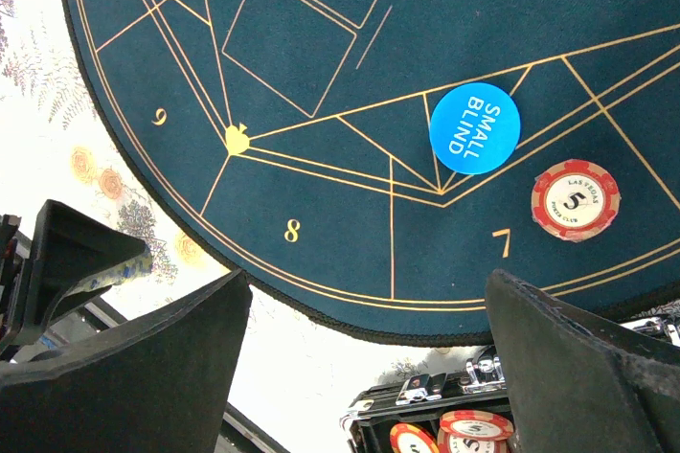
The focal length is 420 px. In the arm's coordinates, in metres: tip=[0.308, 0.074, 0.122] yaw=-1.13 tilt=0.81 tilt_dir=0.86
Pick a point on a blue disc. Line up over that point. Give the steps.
Blue disc: pixel (476, 115)
Spot straight below the gripper: (443, 231)
Gap right in the picture ≈ 0.019 m
Gap up in the picture ≈ 0.067 m
Picture right, in the arm's axes = (cos(yaw), sin(yaw)) = (cos(-1.13), sin(-1.13)) = (0.427, -0.904)
Picture up, in the arm's axes = (-sin(yaw), cos(yaw)) = (0.904, 0.427)
Move = gap right × picture right + gap up × picture up = 0.019 × (0.427, -0.904) + 0.067 × (0.904, 0.427) = (0.069, 0.011) m
Goal = tip + move = (0.308, 0.074) + (0.069, 0.011) = (0.377, 0.085) m
Distance to move = √(0.069² + 0.011²) = 0.070 m
Already lined up (within 0.02 m)? 0.070 ≥ 0.02, so no
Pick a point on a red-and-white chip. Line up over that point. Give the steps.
Red-and-white chip: pixel (575, 193)
Spot straight below the gripper: (443, 231)
Gap right in the picture ≈ 0.071 m
Gap up in the picture ≈ 0.025 m
Picture right, in the arm's axes = (cos(yaw), sin(yaw)) = (cos(-1.13), sin(-1.13)) = (0.427, -0.904)
Picture up, in the arm's axes = (-sin(yaw), cos(yaw)) = (0.904, 0.427)
Move = gap right × picture right + gap up × picture up = 0.071 × (0.427, -0.904) + 0.025 × (0.904, 0.427) = (0.053, -0.054) m
Goal = tip + move = (0.308, 0.074) + (0.053, -0.054) = (0.361, 0.020) m
Distance to move = √(0.053² + (-0.054)²) = 0.076 m
Already lined up (within 0.02 m)? 0.076 ≥ 0.02, so no
